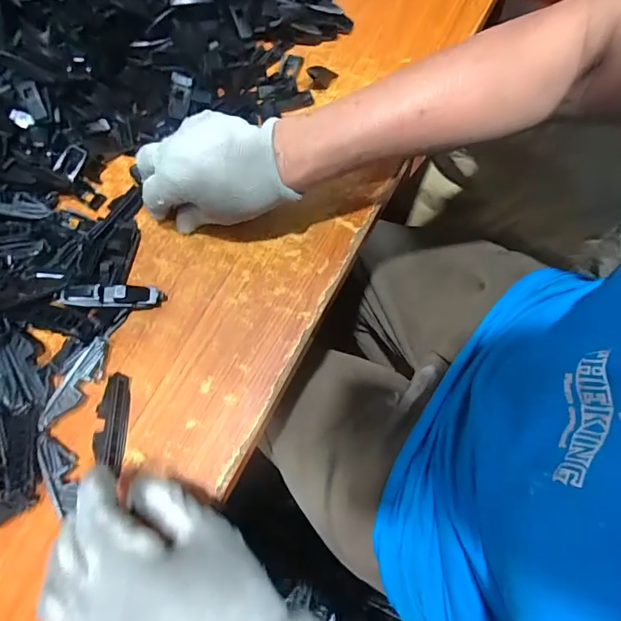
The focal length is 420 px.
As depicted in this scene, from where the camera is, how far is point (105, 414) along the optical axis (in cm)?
32.5

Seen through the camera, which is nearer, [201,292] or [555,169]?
[201,292]

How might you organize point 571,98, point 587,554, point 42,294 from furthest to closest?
1. point 42,294
2. point 571,98
3. point 587,554

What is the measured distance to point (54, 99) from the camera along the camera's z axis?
39.7 cm

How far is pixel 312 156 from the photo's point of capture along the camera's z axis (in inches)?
12.00

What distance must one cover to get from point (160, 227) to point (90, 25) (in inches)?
7.27

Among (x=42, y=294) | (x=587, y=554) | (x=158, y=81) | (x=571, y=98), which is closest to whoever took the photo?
(x=587, y=554)

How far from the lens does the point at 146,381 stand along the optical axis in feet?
1.130

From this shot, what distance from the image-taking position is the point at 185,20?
1.335 ft

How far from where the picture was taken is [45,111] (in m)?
0.389

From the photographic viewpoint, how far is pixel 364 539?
391 millimetres

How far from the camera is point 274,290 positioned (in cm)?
36.6

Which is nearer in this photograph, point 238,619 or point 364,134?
point 238,619

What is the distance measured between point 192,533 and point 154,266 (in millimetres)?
229

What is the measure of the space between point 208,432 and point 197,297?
0.375ft

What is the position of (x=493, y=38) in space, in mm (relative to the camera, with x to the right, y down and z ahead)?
(125, -186, 288)

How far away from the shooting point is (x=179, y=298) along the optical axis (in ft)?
1.207

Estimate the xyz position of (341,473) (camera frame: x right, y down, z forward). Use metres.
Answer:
(0.029, 0.151, 0.390)

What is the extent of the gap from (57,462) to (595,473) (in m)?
0.354

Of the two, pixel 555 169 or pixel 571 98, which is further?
pixel 555 169

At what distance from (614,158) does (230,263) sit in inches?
14.99

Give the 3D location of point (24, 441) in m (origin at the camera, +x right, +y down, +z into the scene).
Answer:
(-0.215, 0.098, 0.316)

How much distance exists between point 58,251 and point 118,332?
0.085 metres
